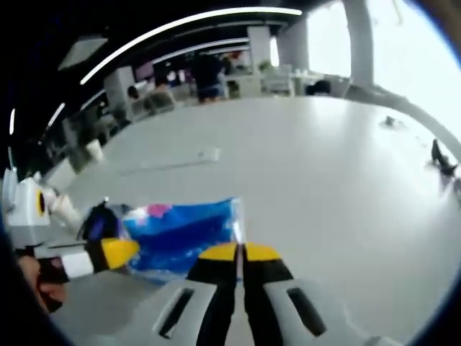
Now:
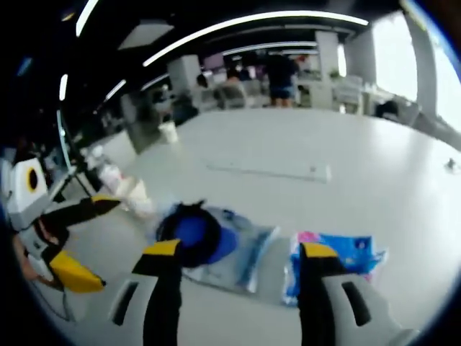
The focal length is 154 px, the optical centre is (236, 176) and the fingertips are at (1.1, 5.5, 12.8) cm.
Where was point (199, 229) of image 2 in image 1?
[103, 225]
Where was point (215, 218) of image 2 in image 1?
[115, 213]
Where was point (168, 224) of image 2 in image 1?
[87, 226]
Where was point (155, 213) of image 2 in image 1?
[82, 221]
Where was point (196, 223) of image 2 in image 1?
[102, 220]
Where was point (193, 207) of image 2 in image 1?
[99, 207]
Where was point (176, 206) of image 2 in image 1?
[90, 210]
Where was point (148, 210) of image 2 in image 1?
[76, 219]
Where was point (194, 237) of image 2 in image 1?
[99, 232]
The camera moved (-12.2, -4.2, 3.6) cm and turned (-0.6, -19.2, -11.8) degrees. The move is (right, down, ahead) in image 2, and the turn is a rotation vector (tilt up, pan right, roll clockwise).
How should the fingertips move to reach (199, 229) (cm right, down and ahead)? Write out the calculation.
Same point in image 1: (103, 225)
Lens distortion: too large to triangulate
Depth by eye ≈ 23.0 cm
Right of the camera ≈ -5.9 cm
Down from the camera ≈ 8.5 cm
From the fingertips = (right, down, depth) - fingertips = (-5.9, 8.5, 23.0) - (1.1, 5.5, 12.8) = (-7.0, 3.0, 10.2) cm
Between the fingers? no
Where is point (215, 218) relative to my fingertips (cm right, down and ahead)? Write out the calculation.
Same point in image 1: (115, 213)
Lens distortion: too large to triangulate
Depth by eye ≈ 23.5 cm
Right of the camera ≈ -3.3 cm
Down from the camera ≈ 6.8 cm
From the fingertips = (right, down, depth) - fingertips = (-3.3, 6.8, 23.5) - (1.1, 5.5, 12.8) = (-4.4, 1.3, 10.7) cm
Between the fingers? no
